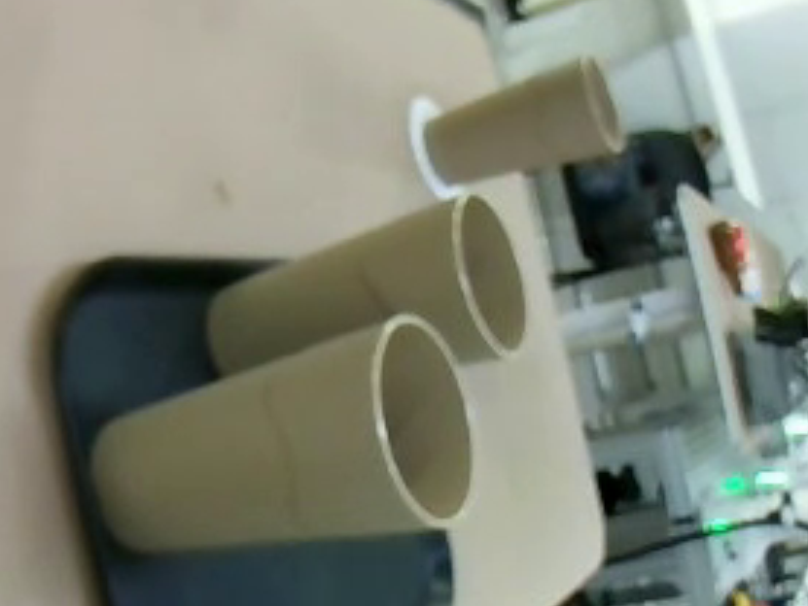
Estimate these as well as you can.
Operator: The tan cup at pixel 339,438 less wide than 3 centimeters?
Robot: Nope
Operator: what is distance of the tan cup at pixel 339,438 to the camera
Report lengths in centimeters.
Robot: About 39 centimeters
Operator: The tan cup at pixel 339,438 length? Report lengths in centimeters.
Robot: About 17 centimeters
